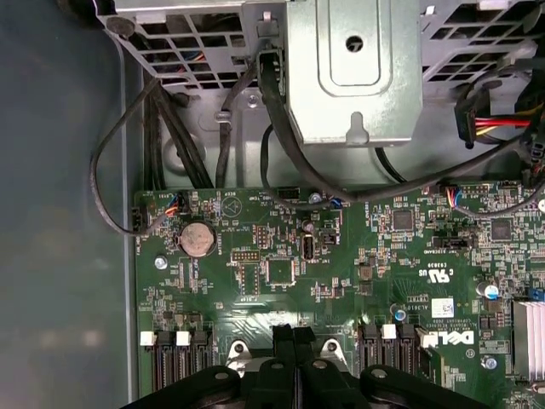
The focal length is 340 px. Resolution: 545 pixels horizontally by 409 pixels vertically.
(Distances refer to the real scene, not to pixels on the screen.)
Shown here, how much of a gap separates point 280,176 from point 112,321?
0.421 feet

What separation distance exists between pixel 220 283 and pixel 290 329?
6.8 centimetres

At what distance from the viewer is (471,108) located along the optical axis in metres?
0.158

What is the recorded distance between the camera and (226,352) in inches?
7.99

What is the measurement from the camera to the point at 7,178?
116mm

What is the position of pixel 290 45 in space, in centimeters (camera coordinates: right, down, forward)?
(0.7, -5.9, 12.2)

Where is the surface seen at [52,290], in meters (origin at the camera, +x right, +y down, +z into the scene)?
(-0.090, 0.033, 0.136)

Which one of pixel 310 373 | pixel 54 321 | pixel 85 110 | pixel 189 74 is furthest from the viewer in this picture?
pixel 189 74

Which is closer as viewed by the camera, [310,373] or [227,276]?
[310,373]

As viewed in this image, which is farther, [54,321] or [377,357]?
[377,357]

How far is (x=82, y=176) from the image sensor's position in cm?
16.0

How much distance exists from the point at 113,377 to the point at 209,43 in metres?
0.180

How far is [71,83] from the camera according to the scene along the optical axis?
0.500 feet

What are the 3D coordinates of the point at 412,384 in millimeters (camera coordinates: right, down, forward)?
(41, 52, 98)

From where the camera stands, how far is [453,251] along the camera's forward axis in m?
0.200

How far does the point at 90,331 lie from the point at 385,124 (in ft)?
0.534

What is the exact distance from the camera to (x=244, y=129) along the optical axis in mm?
218

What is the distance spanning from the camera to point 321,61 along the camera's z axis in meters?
0.121

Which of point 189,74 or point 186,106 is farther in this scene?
point 186,106

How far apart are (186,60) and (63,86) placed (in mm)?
57

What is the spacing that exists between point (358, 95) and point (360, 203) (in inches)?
3.61

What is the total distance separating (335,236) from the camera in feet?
0.662

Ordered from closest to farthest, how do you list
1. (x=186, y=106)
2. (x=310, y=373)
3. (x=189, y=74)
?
(x=310, y=373), (x=189, y=74), (x=186, y=106)
